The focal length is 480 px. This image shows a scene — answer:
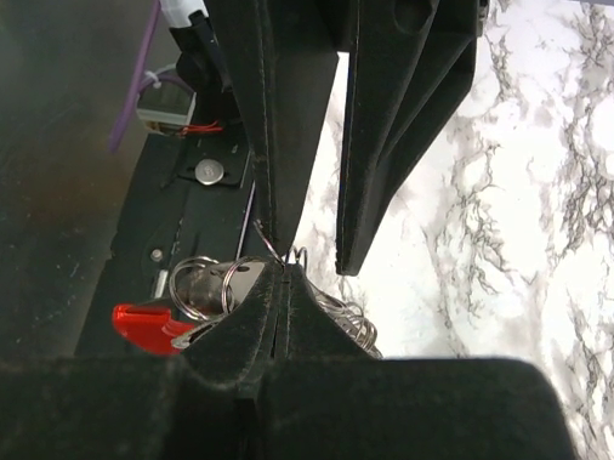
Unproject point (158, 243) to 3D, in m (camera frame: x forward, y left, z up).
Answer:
(0.470, 0.147, -0.013)

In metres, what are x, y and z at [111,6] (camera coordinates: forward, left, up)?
(0.584, 0.247, 0.281)

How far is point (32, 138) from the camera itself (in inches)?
20.07

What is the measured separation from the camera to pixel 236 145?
1.674 feet

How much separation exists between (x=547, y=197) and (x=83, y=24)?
57.9 cm

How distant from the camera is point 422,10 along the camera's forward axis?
10.1 cm

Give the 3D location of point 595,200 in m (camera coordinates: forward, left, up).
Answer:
(0.507, -0.308, 0.031)

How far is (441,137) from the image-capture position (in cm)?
53.0

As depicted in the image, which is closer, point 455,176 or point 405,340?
point 405,340

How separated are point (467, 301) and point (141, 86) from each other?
0.42 metres

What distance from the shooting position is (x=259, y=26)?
11.6 cm

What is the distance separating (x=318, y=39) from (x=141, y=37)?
1.634ft

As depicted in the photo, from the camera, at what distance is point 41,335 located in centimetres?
43.4

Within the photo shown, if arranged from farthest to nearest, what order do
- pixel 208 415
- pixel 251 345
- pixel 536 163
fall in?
1. pixel 536 163
2. pixel 251 345
3. pixel 208 415

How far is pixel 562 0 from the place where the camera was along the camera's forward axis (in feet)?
2.02

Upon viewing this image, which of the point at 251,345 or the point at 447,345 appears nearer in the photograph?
the point at 251,345

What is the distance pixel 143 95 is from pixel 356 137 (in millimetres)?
477

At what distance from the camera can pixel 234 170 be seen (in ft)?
1.64

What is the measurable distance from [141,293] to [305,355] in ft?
1.33

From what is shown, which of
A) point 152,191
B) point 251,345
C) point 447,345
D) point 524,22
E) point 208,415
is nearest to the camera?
point 208,415

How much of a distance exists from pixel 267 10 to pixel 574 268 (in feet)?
1.53

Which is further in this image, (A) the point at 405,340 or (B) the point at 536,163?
(B) the point at 536,163

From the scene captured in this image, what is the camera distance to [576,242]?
48.9cm
